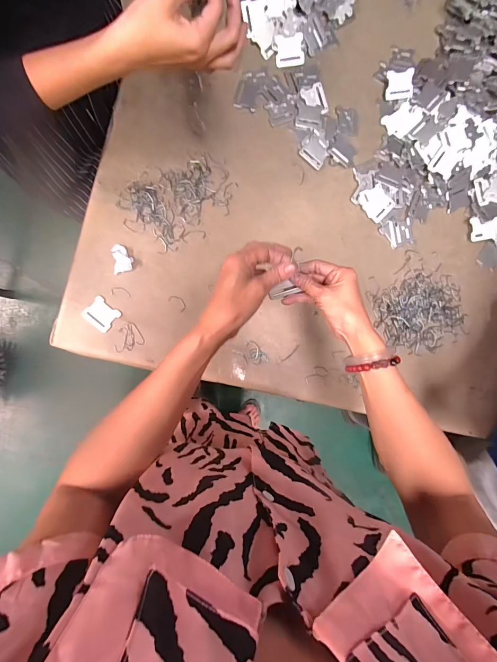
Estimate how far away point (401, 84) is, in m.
0.61
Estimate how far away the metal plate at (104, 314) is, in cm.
54.6
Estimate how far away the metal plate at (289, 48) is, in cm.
59.5
